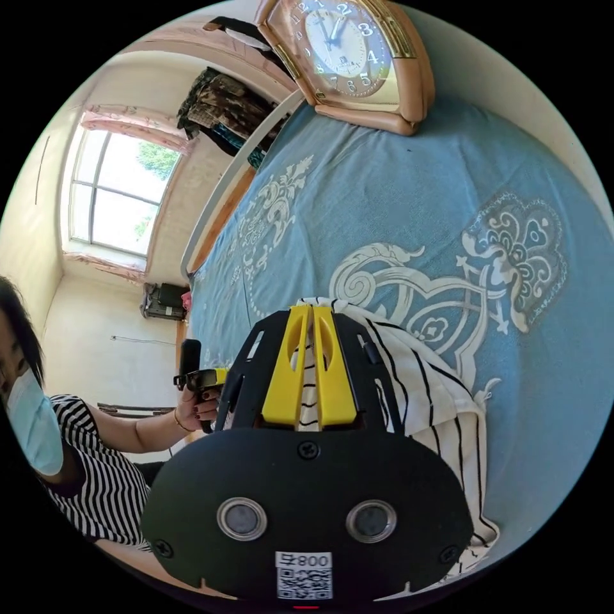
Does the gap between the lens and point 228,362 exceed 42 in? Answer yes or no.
no
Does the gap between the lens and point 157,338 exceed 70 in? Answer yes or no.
yes
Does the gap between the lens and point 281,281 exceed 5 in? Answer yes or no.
yes
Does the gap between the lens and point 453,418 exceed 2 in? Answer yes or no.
yes
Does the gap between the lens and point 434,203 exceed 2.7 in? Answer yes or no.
yes
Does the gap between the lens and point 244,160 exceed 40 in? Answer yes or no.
no
